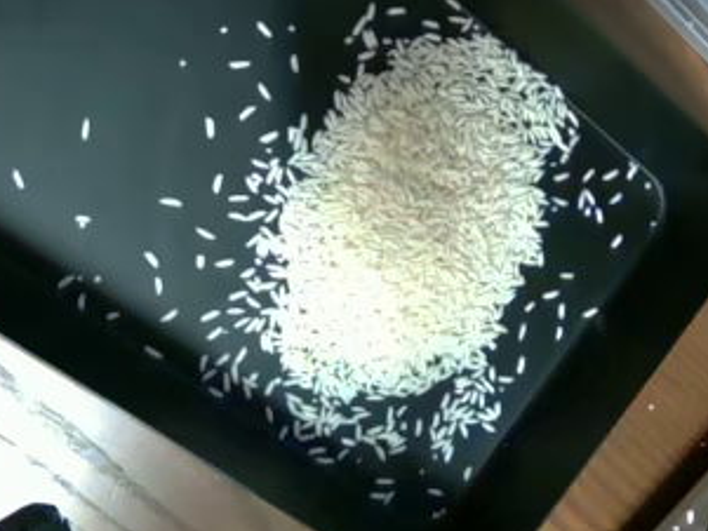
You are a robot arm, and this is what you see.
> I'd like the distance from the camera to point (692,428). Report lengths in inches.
12.5 inches
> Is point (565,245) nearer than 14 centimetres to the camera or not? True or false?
False
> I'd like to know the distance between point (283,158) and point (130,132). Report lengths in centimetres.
5.2 centimetres
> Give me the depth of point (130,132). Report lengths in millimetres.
263 millimetres
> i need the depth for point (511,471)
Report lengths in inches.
11.5 inches
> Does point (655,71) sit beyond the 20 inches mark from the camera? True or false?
False
